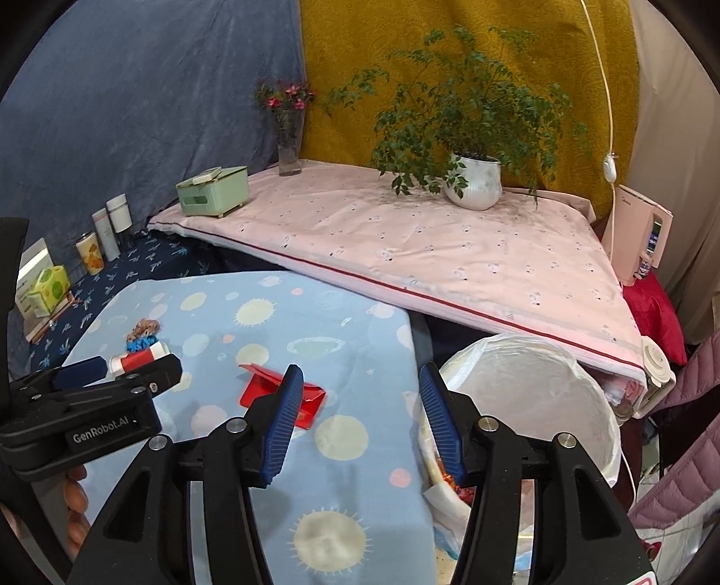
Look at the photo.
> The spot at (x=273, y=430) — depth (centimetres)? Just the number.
7.8
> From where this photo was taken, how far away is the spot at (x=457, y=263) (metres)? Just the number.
0.440
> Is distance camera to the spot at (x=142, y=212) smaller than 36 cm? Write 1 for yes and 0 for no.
0
